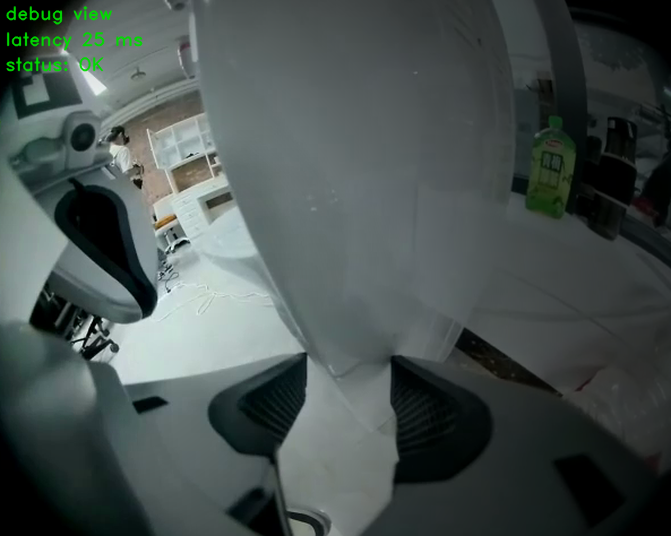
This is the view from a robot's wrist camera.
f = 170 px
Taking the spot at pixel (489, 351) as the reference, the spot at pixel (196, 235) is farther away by 1811 mm.
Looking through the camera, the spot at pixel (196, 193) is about 1974 mm away.
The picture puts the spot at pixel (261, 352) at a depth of 538 mm.
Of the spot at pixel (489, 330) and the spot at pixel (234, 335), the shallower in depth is the spot at pixel (489, 330).
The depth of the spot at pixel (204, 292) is 952 mm.
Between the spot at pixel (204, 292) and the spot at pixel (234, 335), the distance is 553 mm.
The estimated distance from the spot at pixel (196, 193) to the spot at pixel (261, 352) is 2623 mm.
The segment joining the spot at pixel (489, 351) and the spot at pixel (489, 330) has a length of 63 mm.
